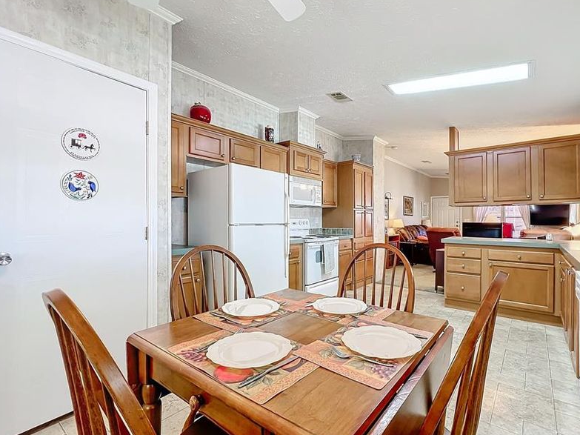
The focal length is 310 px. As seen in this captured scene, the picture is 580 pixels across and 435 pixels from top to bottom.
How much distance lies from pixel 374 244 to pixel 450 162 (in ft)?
10.6

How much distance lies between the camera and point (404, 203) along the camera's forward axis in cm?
892

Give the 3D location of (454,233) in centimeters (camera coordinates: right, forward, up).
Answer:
(312, 562, -29)

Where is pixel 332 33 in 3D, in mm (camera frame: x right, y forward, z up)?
(360, 2558, 1513)

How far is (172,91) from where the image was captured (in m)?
3.23

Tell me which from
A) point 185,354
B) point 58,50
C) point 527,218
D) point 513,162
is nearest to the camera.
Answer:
point 185,354

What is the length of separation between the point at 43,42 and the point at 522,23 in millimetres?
3207

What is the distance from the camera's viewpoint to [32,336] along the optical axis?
1.78m

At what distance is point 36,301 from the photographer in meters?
1.79

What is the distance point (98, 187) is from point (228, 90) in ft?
7.48

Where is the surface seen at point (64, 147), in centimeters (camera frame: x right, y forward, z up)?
(-126, 187, 39)

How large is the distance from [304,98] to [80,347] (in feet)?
12.7

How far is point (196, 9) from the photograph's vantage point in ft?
7.62

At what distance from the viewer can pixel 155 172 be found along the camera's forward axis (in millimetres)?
2251

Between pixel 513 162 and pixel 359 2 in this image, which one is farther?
pixel 513 162

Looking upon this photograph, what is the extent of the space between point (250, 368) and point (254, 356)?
0.07 metres

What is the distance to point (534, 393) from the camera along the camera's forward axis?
1.96 m

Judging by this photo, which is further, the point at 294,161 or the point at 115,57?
the point at 294,161

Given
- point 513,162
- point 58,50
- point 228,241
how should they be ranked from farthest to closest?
point 513,162 → point 228,241 → point 58,50

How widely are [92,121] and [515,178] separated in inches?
182

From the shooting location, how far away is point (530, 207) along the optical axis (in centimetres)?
464

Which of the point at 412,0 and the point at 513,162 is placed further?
the point at 513,162

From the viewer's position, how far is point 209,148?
3229mm
